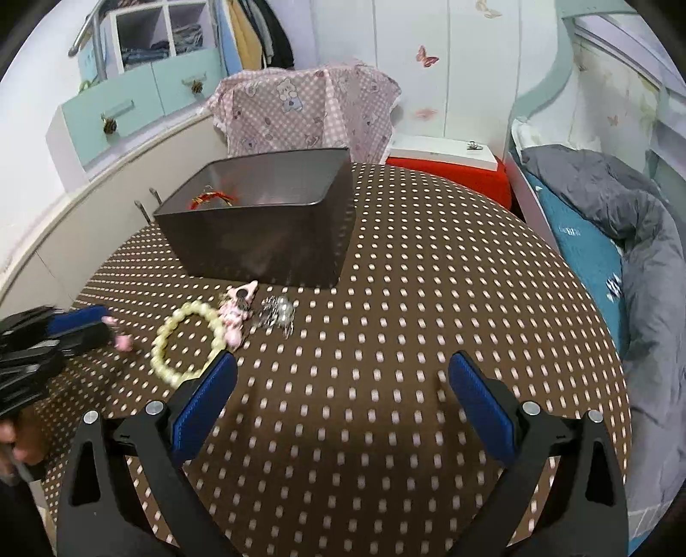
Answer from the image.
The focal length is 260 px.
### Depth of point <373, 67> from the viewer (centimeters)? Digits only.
104.0

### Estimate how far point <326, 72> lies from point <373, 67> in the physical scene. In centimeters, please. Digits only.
62.8

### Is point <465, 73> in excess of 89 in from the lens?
No

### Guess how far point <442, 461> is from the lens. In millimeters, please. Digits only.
100

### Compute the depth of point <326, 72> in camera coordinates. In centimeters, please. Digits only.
65.0

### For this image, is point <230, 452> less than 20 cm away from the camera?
Yes

